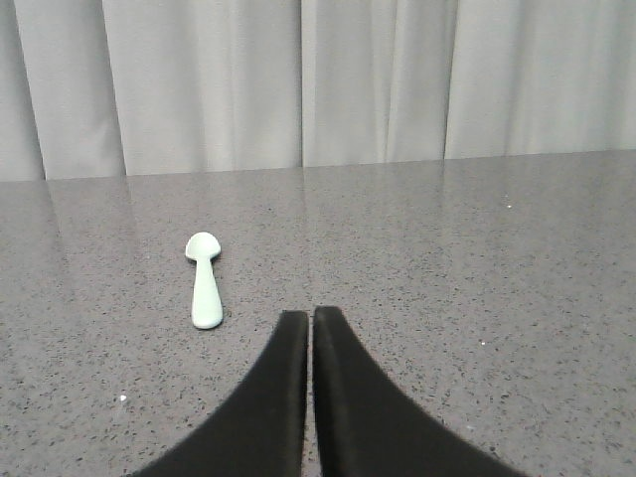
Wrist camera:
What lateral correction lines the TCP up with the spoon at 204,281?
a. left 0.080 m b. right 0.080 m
a
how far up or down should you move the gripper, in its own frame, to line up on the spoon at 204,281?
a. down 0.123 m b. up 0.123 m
a
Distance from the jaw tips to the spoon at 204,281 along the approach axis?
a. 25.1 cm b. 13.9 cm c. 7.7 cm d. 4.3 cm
a
